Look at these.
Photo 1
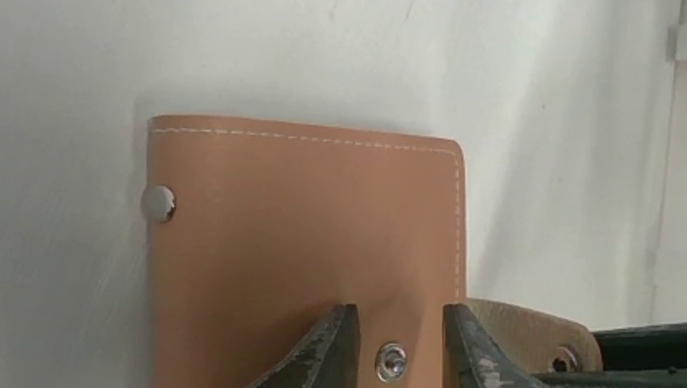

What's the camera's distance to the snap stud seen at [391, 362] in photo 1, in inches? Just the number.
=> 6.1
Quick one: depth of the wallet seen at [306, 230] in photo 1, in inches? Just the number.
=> 5.6
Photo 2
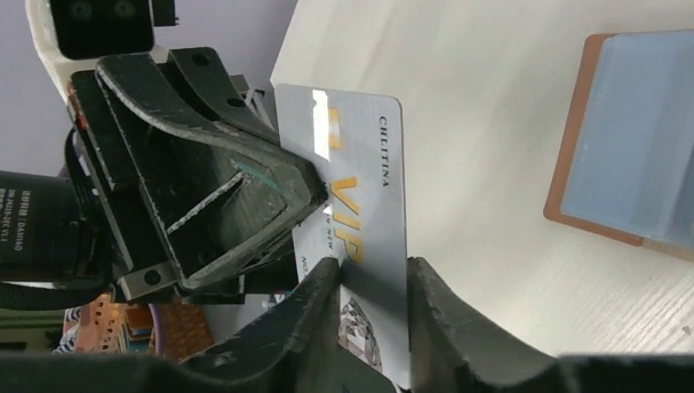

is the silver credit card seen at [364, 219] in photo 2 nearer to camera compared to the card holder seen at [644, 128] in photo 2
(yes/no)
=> yes
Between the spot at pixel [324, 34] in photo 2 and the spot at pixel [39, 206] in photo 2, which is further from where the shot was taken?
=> spot at pixel [324, 34] in photo 2
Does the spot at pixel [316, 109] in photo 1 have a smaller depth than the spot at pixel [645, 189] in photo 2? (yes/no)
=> yes
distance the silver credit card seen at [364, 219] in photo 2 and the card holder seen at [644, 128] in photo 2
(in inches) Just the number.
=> 6.7
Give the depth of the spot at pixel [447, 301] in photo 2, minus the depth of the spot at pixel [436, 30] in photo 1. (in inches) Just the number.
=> -3.3
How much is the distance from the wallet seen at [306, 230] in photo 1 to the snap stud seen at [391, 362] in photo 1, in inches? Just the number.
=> 1.5
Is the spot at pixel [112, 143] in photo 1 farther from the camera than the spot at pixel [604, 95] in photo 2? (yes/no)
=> no
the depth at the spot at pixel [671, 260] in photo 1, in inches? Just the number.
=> 10.5
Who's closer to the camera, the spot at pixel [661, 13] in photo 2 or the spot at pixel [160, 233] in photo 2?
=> spot at pixel [160, 233] in photo 2
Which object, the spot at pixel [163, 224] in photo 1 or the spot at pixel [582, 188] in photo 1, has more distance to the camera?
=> spot at pixel [582, 188] in photo 1
